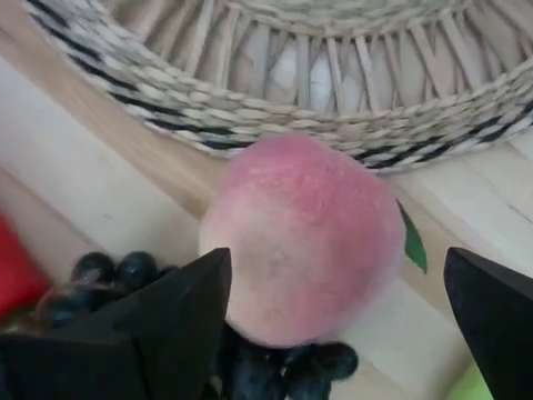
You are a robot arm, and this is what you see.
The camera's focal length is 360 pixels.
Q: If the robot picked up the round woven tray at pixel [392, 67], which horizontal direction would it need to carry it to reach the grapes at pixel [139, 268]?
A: Left.
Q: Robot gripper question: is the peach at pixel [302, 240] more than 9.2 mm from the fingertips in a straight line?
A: Yes.
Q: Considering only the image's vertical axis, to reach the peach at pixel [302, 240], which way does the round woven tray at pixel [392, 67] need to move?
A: Down.
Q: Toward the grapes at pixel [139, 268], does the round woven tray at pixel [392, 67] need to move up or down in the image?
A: Down.
